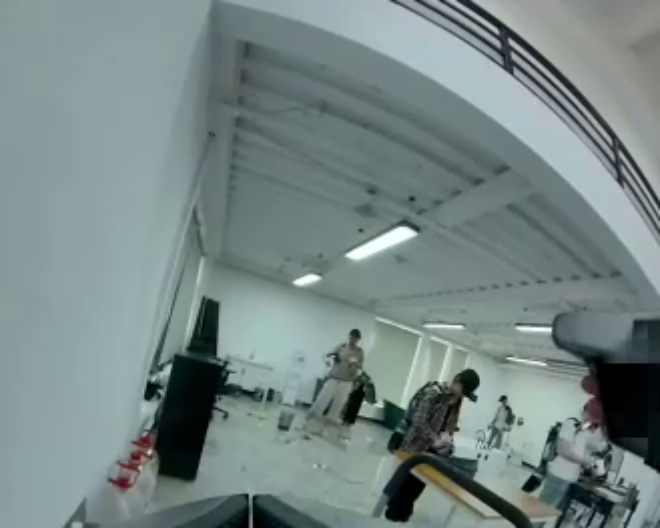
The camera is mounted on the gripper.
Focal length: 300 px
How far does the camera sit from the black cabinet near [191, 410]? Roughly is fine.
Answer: 198 centimeters
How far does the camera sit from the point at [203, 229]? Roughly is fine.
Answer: 406 centimeters
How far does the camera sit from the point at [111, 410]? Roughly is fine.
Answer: 108 centimeters
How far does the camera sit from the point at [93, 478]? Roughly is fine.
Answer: 86 centimeters
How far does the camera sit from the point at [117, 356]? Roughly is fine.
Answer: 110 centimeters
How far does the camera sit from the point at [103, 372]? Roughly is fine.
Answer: 93 centimeters
